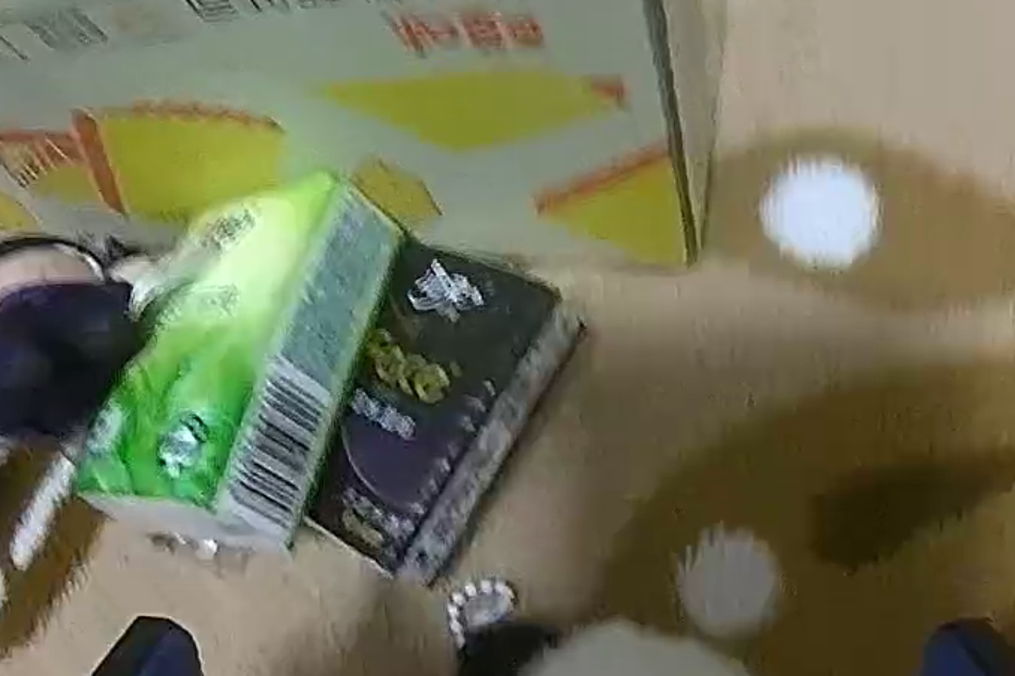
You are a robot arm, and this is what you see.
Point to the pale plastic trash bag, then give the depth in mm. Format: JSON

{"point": null, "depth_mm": null}

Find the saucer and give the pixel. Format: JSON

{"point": null}

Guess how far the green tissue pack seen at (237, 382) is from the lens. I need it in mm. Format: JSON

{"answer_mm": 165}

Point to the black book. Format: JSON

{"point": [445, 412]}

